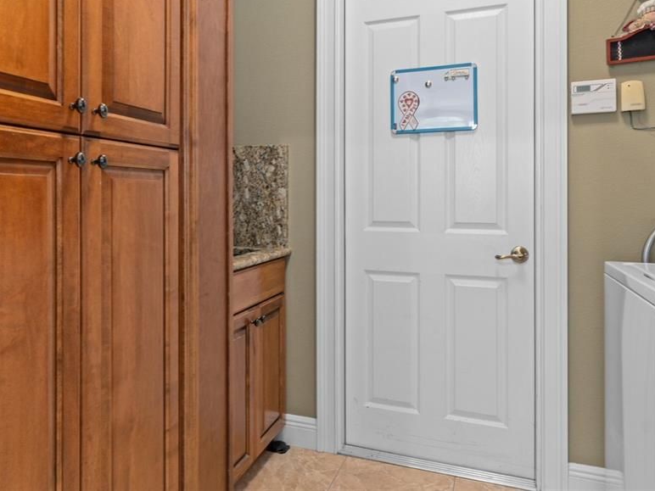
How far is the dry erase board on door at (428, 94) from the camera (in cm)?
210.5
